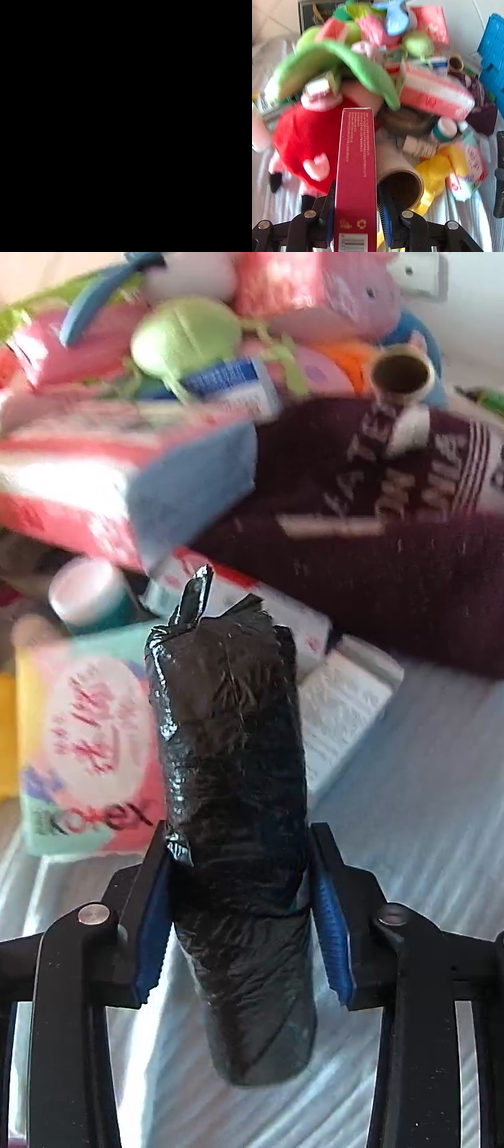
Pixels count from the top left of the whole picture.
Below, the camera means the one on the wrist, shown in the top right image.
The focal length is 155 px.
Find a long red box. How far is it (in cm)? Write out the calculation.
Location: (355, 177)
Endpoints: (334, 204), (376, 205)
Span in the image = sqrt((376 - 334)^2 + (205 - 204)^2) = 42 px
Real span ≈ 2.5 cm
Distance from the camera = focal length * real span / span in the image = 155 * 2.5 / 42 = 9.2 cm
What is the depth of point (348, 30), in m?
0.256
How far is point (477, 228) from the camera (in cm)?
16.8
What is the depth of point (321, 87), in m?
0.136
